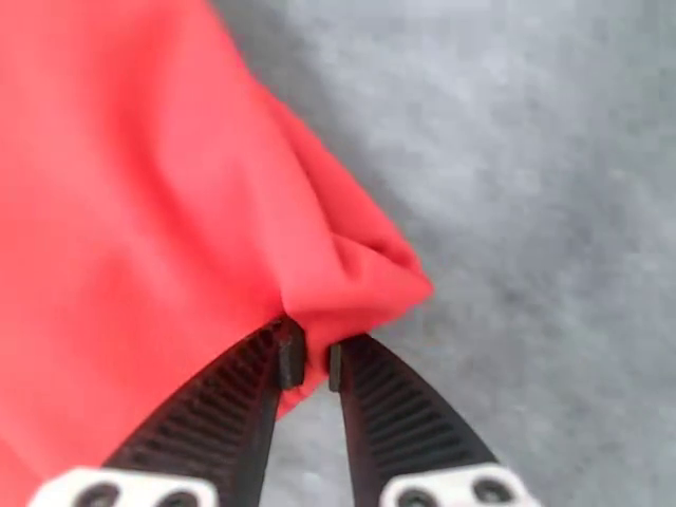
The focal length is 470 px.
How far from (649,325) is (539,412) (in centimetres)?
3.5

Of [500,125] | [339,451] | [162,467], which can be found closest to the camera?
[162,467]

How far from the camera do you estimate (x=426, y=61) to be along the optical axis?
0.095m

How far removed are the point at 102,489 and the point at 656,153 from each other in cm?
12.3

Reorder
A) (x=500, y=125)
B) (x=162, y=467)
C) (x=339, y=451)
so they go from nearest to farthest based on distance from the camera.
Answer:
(x=162, y=467)
(x=500, y=125)
(x=339, y=451)

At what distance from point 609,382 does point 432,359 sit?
0.047 metres

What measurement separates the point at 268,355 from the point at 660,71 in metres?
0.104

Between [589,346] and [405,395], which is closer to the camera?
[405,395]

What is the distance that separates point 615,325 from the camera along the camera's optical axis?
0.118 meters

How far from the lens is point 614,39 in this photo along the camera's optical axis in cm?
9.6

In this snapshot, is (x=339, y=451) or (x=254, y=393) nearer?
(x=254, y=393)

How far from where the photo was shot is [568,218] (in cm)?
10.8

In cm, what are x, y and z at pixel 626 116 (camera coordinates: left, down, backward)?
(-5.9, -2.9, -10.1)

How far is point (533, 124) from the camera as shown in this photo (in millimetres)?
101

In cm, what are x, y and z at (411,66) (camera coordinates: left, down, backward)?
(-1.3, -3.8, -9.5)

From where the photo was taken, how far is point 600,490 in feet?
0.441

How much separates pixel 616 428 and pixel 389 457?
0.079m

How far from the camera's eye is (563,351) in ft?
0.391

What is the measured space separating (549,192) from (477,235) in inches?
0.71

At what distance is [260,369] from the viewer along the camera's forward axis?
10.4cm

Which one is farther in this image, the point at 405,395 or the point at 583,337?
the point at 583,337

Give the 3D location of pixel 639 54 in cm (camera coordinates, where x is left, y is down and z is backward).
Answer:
(-6.0, -4.1, -9.7)

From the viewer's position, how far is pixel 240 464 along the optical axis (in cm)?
8.1
